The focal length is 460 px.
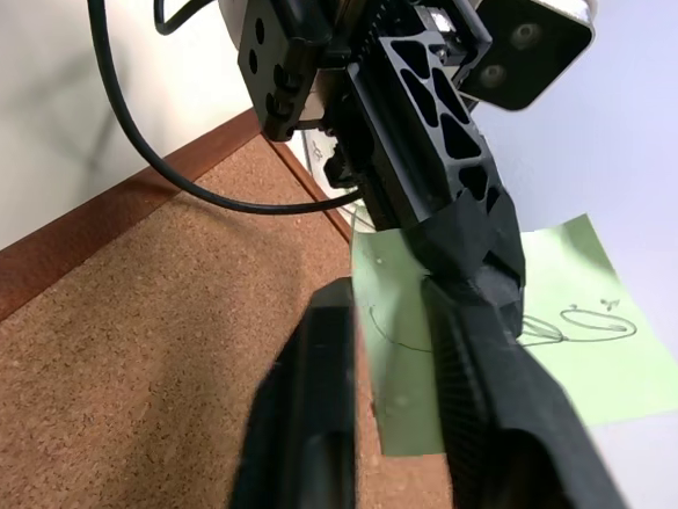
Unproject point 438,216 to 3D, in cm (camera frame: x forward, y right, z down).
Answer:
(10.2, 2.2, -0.9)

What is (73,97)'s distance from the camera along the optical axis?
21.0 cm

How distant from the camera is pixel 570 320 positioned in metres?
0.107

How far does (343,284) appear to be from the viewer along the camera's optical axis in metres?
0.093

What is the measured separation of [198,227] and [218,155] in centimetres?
6.5

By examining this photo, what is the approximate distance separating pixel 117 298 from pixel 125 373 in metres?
0.029

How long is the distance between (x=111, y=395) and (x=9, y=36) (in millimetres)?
165

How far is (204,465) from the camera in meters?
0.166

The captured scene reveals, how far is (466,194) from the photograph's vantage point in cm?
10.5

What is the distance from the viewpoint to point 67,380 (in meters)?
0.142

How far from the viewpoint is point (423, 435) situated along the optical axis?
86mm

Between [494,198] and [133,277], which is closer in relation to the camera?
[494,198]

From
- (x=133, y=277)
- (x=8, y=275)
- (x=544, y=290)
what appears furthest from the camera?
(x=133, y=277)

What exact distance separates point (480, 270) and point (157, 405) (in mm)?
124

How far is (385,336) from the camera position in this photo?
9.7 cm

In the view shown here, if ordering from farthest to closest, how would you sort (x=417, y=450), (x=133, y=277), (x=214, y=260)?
(x=214, y=260)
(x=133, y=277)
(x=417, y=450)

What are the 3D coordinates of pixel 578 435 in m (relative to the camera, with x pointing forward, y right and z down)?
(0.061, 0.032, 0.024)

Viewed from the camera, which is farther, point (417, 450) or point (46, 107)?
point (46, 107)

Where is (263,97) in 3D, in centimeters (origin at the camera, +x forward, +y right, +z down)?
(13.0, -2.1, -4.5)

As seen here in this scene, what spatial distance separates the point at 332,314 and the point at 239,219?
185mm

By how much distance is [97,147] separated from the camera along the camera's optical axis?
0.207 meters

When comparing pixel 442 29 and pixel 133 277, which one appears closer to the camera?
pixel 442 29

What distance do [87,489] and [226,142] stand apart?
0.206 meters
